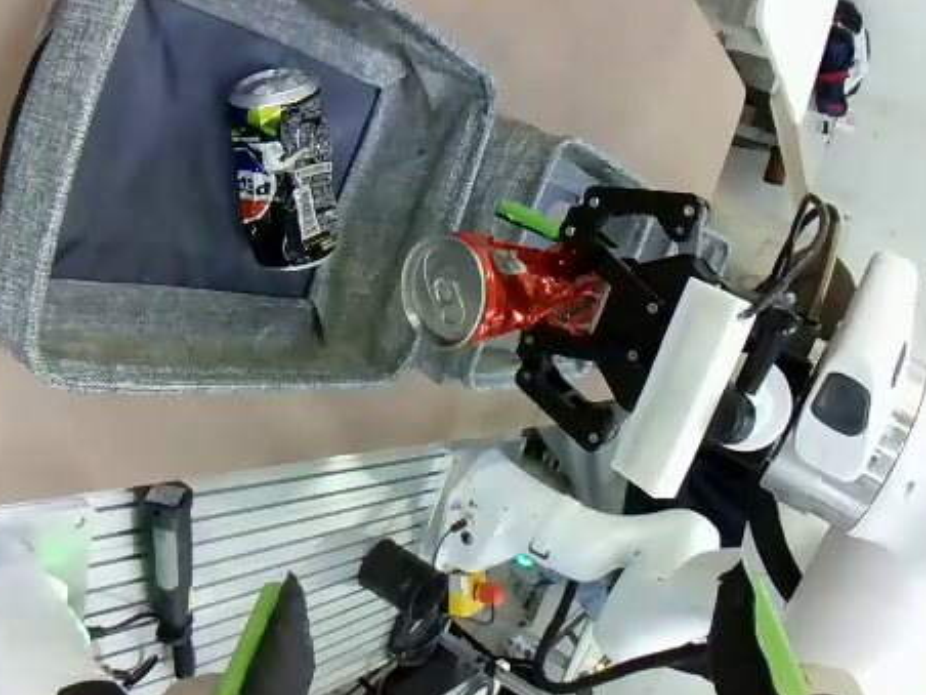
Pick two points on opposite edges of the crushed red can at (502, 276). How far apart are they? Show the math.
True size ~ 4.3 cm
Opposite edges: (499, 243), (508, 332)
Size in the image = sqrt((508 - 499)**2 + (332 - 243)**2) = 89 px
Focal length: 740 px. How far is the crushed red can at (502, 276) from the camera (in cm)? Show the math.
Depth = focal length * true size / size in the image = 740 * 4.3 / 89 = 35.8 cm
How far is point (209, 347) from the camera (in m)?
0.434
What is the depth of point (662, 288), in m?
0.334
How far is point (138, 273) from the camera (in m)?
0.387
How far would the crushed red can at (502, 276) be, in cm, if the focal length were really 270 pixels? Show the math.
Depth = focal length * true size / size in the image = 270 * 4.3 / 89 = 13.0 cm
